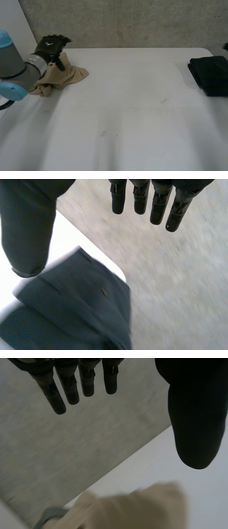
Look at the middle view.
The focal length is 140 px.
I want to know how far point (75, 226) is from the camera.
A) 1522 millimeters
B) 964 millimeters
C) 611 millimeters
C) 611 millimeters
Straight-line distance, point (95, 218) to point (85, 202)?
A) 42 millimeters
B) 73 millimeters
C) 129 millimeters
B) 73 millimeters
Which would the camera see as farther away: point (131, 220) or point (68, 243)?
A) point (68, 243)
B) point (131, 220)
B) point (131, 220)
Depth reading at point (95, 218)?
A) 586 millimeters
B) 2045 millimeters
C) 1095 millimeters
D) 3821 millimeters
A) 586 millimeters
Camera-to-point (189, 229) range?
A) 550 millimeters
B) 280 millimeters
A) 550 millimeters
